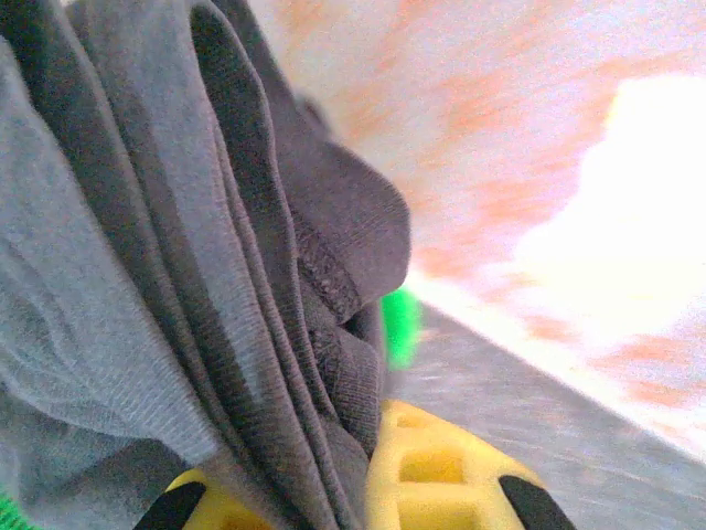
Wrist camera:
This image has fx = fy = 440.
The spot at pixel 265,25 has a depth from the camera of 336 millimeters.
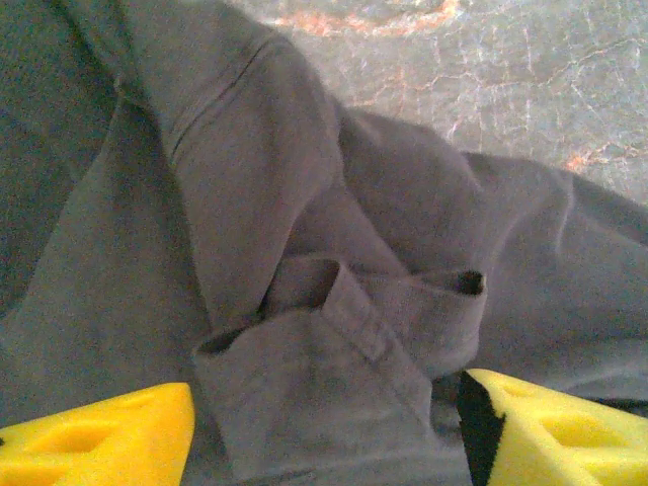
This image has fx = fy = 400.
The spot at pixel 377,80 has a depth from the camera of 190 millimeters.
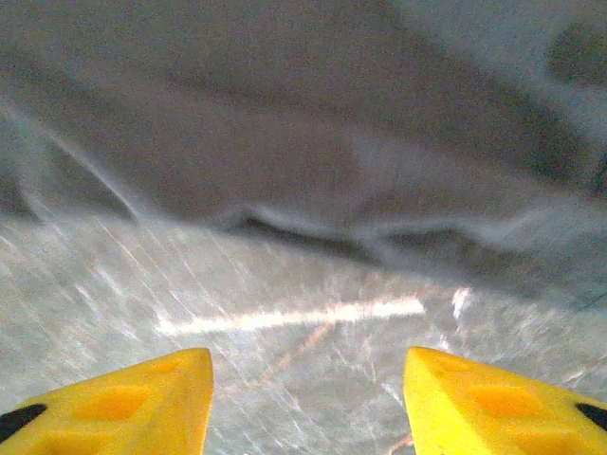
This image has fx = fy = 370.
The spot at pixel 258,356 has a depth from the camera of 152 millimeters.
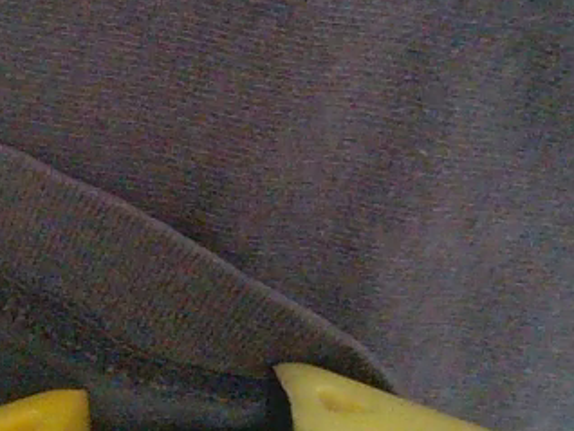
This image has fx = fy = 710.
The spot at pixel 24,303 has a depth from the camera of 90 millimeters.
